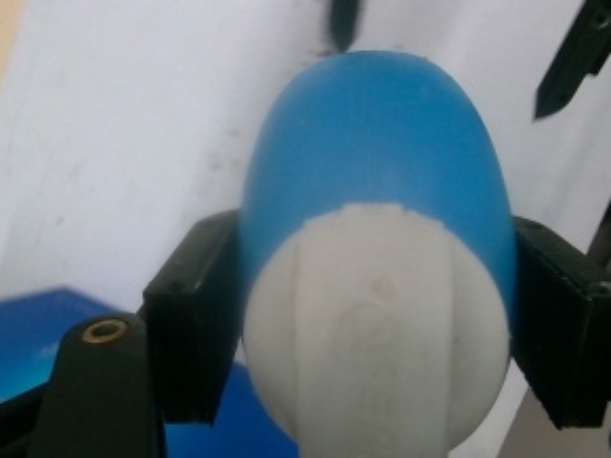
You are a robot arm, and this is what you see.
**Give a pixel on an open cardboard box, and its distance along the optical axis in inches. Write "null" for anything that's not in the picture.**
null

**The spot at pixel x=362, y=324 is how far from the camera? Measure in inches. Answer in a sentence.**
That's 2.4 inches.

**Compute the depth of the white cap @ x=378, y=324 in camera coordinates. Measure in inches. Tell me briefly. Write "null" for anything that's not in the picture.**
2.3 inches.

